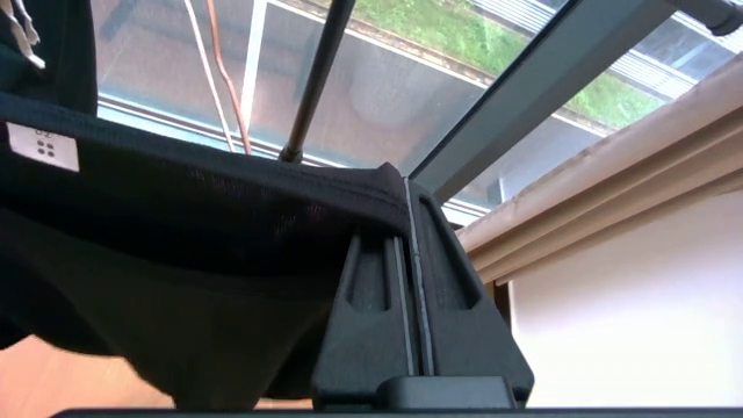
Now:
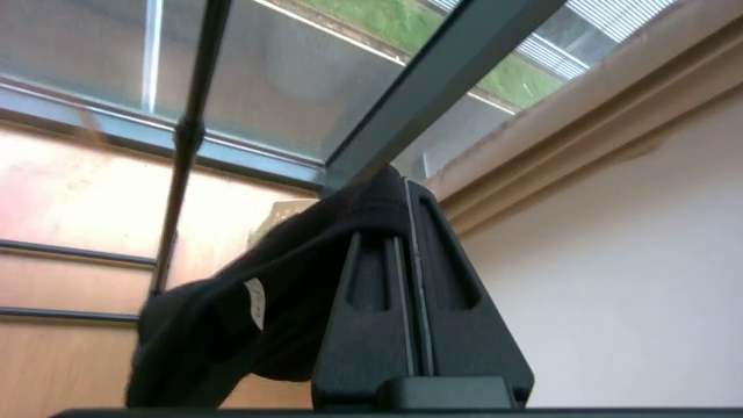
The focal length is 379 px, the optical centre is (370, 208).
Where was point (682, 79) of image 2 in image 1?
out of view
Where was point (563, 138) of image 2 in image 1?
[661, 163]
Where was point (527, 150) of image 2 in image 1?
[618, 175]
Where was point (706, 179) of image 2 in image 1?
out of view
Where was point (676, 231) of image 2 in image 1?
out of view
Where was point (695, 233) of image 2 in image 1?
out of view
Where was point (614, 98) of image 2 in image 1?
[726, 119]
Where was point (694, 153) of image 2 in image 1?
out of view
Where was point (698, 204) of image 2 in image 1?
out of view
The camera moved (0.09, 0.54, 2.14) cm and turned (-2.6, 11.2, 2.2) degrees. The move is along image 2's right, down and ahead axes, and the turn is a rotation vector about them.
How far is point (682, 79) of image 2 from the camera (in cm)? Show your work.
Same point in image 1: out of view, so can't triangulate
Depth by eye: about 55.0 cm
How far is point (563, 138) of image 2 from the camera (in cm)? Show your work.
Same point in image 1: (661, 163)
Lens distortion: small
Without the rotation = (661, 163) rotated by (2.6, -11.2, -2.2) degrees = (557, 143)
Disparity in x = 557 - 563 = -6 px, too small to triangulate
Depth by eye: about 67.2 cm
